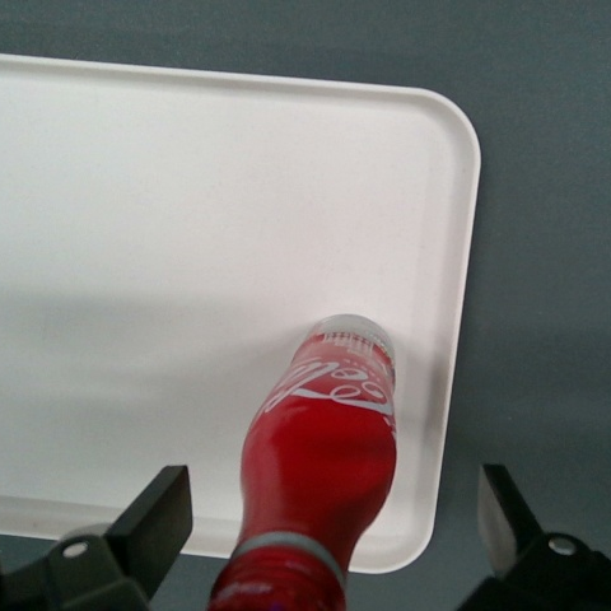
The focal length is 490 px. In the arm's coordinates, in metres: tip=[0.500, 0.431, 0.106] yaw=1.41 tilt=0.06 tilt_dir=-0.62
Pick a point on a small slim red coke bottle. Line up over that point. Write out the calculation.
Small slim red coke bottle: pixel (330, 434)
Where the gripper would land: (330, 474)
Error right in the picture ≈ 0.001 m
Error up in the picture ≈ 0.016 m
Picture right, in the arm's axes = (cos(yaw), sin(yaw)) = (cos(1.41), sin(1.41)) = (0.160, 0.987)
Picture up, in the arm's axes = (-sin(yaw), cos(yaw)) = (-0.987, 0.160)
Move = error right · picture right + error up · picture up = 0.001 · (0.160, 0.987) + 0.016 · (-0.987, 0.160) = (-0.016, 0.004) m
Goal = tip + move = (0.500, 0.431) + (-0.016, 0.004) = (0.484, 0.435) m
Distance to move = √((-0.016)² + 0.004²) = 0.016 m
Already lined up (within 0.02 m)? 0.016 < 0.02, so yes
